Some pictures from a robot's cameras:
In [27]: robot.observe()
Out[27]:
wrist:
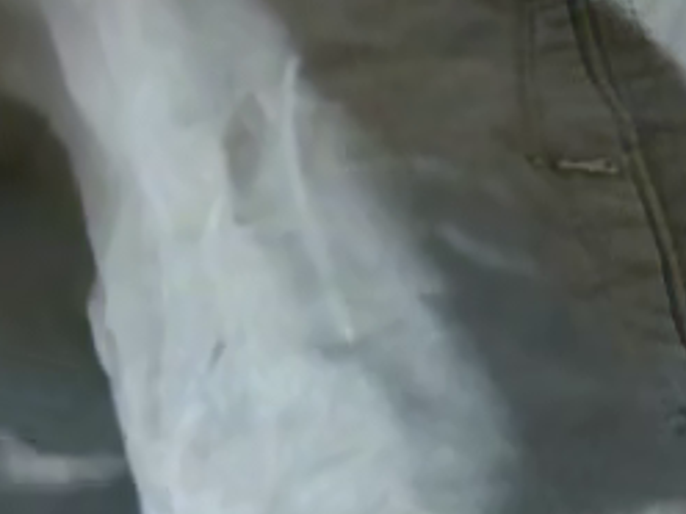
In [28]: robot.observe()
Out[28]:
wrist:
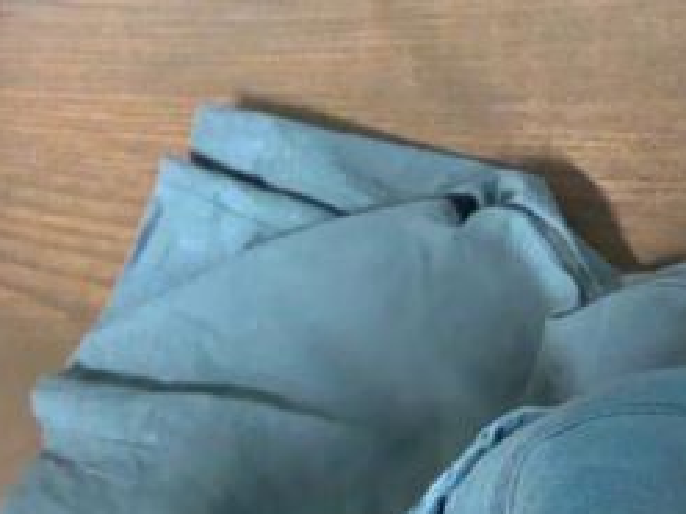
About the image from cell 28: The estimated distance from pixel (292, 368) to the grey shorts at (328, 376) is 2 cm.
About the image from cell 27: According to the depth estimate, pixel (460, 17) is 25 cm from the camera.
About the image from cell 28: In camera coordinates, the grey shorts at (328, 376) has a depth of 42 cm.
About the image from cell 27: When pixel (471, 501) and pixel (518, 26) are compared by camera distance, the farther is pixel (518, 26).
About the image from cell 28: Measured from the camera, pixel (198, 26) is 55 cm away.
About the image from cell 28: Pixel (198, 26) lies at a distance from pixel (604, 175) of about 26 cm.
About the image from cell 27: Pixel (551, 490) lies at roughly 18 cm from the camera.
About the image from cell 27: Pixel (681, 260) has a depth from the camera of 22 cm.
